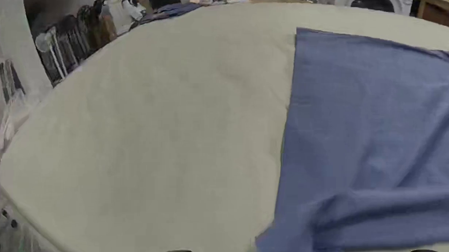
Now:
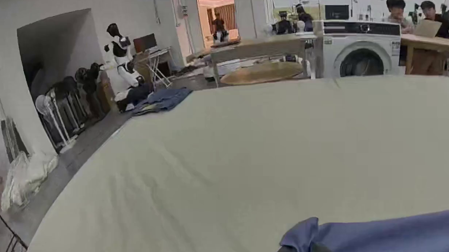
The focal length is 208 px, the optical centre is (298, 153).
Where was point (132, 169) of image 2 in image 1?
[135, 49]
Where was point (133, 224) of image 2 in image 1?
[128, 76]
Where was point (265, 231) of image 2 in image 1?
[262, 66]
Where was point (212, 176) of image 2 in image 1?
[216, 41]
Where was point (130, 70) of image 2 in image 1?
[135, 4]
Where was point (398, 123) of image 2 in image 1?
[401, 36]
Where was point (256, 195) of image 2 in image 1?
[257, 48]
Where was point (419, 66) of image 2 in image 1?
hidden
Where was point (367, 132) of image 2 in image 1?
[370, 33]
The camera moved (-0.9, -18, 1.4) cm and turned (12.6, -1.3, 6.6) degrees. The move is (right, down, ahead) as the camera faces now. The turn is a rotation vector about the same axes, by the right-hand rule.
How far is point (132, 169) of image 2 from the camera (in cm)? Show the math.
In image 1: (135, 49)
Lens distortion: too large to triangulate
Depth ~ 44.8 cm
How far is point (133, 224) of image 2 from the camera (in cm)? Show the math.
In image 1: (128, 76)
Lens distortion: too large to triangulate
Depth ~ 30.7 cm
